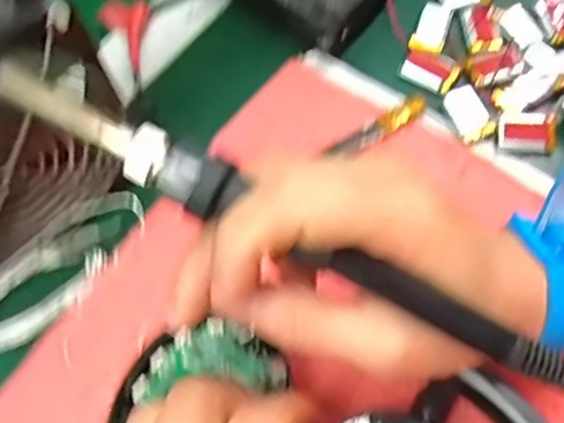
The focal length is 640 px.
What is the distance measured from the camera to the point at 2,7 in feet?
0.89

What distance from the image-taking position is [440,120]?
348 millimetres

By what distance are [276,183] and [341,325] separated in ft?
0.17

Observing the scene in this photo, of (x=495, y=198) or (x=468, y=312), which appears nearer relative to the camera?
(x=468, y=312)

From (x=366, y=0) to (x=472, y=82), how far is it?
7.7cm

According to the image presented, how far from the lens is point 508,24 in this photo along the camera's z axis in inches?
14.43

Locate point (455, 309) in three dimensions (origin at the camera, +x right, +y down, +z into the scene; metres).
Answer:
(0.053, 0.030, 0.191)

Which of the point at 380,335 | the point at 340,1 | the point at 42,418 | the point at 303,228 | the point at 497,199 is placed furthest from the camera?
the point at 340,1

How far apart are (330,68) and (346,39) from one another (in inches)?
0.81

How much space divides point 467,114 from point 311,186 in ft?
0.64

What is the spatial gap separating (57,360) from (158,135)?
0.15 m

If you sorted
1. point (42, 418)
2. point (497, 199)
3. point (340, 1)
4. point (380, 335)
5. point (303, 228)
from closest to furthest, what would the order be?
point (303, 228)
point (380, 335)
point (42, 418)
point (497, 199)
point (340, 1)

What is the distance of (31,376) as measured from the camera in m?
0.30

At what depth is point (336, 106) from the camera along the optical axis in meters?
0.35

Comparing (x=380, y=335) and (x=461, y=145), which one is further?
(x=461, y=145)

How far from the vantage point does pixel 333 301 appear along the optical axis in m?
0.20

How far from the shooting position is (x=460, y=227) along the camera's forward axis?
19.7 centimetres

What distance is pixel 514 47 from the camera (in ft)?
1.19

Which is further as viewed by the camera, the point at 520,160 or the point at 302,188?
the point at 520,160

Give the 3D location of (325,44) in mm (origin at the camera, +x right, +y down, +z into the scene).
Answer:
(26, -98, 377)

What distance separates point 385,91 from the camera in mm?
359

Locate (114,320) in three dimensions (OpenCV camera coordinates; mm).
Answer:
(-75, 50, 304)
